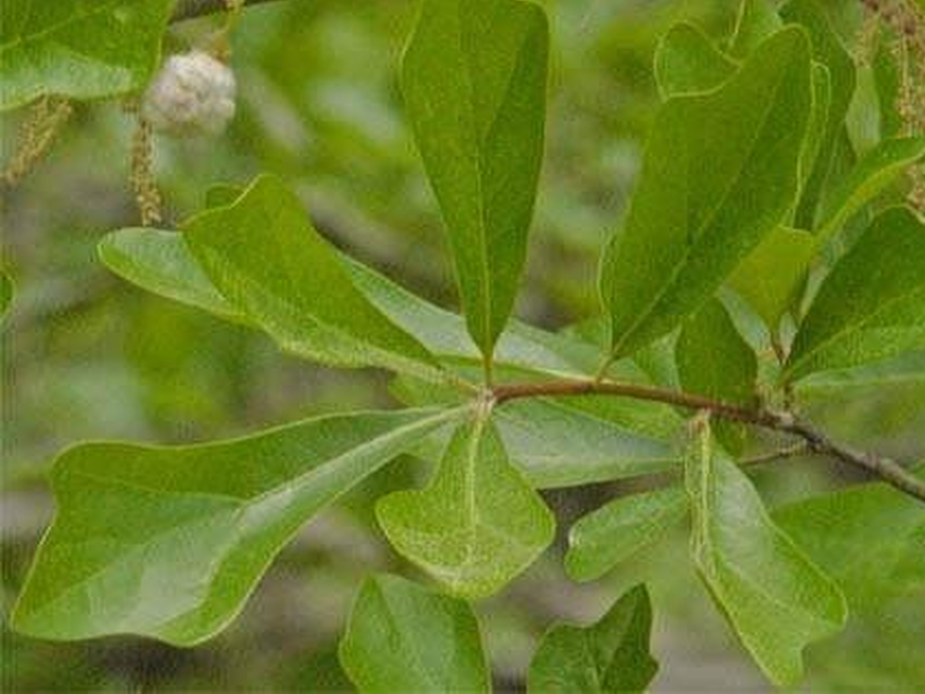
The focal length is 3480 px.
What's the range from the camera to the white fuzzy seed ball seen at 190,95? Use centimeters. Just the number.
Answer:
59.1
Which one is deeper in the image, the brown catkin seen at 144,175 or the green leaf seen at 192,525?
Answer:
brown catkin
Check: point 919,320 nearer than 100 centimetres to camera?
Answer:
yes
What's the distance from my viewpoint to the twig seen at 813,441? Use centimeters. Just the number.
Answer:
52.8
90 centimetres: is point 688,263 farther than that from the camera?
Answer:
no
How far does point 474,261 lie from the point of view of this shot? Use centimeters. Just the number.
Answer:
49.9
